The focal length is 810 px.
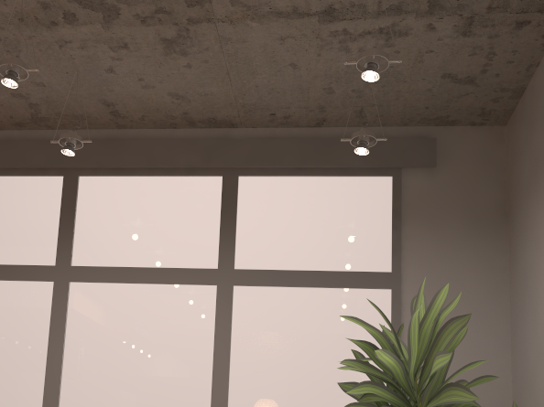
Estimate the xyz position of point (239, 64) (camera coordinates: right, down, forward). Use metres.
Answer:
(-0.17, -0.72, 4.32)

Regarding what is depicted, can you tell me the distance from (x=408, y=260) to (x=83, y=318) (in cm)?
197

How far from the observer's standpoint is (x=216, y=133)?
16.8ft

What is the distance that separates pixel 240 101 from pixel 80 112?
3.28 ft

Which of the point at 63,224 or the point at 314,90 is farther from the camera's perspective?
the point at 63,224

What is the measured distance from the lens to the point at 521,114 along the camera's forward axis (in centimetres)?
462

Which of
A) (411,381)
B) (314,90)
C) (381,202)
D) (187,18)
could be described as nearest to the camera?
(411,381)

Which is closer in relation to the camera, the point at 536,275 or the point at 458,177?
the point at 536,275

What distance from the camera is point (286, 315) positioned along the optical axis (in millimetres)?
4731

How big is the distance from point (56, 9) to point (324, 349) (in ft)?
7.68

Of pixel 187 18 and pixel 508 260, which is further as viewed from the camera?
pixel 508 260

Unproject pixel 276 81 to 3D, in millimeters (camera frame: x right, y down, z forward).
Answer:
(18, -655, 4504)

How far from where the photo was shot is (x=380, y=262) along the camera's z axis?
4.79m

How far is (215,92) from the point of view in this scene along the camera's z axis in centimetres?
464

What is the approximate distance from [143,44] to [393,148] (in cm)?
166

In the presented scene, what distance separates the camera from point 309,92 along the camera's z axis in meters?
4.62

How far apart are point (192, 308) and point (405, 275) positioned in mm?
1258

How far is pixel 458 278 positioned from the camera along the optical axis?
474 centimetres

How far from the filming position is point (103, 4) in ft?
12.4

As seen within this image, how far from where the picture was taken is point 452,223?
4.84 metres

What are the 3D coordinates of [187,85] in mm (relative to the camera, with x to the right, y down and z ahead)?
(-473, -653, 4562)

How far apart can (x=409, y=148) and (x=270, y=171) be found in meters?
0.83

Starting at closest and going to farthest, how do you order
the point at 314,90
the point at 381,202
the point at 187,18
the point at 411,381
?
the point at 411,381
the point at 187,18
the point at 314,90
the point at 381,202
